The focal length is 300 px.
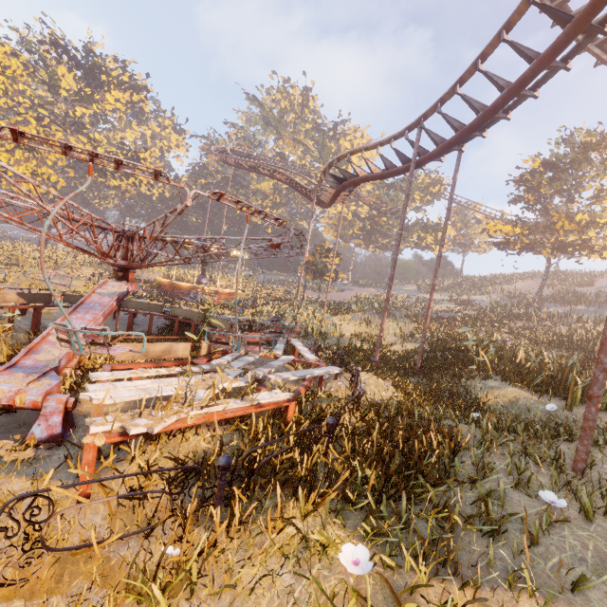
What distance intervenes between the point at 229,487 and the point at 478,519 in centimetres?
303

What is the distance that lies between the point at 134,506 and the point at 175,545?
0.64 m

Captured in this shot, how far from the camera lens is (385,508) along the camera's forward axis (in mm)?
3389

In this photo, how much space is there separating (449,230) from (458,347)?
136 feet

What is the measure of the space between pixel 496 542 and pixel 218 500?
305 cm

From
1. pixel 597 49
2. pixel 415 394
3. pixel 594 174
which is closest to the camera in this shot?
pixel 415 394

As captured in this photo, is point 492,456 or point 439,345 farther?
point 439,345

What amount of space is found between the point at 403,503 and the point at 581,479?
9.71ft

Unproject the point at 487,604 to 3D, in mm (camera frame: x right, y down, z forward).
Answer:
(1594, 2603, 2623)

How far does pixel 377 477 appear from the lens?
3.89 meters

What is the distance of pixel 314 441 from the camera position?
459 cm

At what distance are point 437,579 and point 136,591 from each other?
8.74ft

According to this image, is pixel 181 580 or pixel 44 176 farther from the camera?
pixel 44 176

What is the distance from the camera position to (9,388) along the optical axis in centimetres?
407

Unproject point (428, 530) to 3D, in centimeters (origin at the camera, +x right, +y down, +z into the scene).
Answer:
(135, 246, 329)

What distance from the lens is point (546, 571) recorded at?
283 centimetres

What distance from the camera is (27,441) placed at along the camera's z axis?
3.98m

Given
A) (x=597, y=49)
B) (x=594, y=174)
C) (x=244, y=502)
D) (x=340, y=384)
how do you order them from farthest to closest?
(x=594, y=174)
(x=597, y=49)
(x=340, y=384)
(x=244, y=502)

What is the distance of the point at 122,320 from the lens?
13961 millimetres

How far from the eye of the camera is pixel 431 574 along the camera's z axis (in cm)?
284

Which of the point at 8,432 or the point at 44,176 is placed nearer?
the point at 8,432

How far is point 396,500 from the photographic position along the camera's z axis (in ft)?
11.3

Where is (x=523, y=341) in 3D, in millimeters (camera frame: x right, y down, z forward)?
(14785, 2587, 20438)
